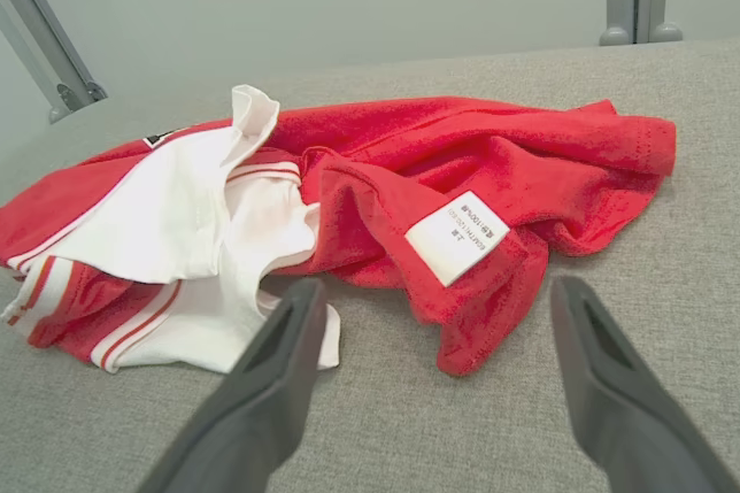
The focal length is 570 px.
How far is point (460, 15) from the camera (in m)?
0.833
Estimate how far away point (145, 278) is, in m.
0.276
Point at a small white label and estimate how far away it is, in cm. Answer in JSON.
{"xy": [455, 236], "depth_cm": 21.5}
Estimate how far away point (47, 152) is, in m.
0.544
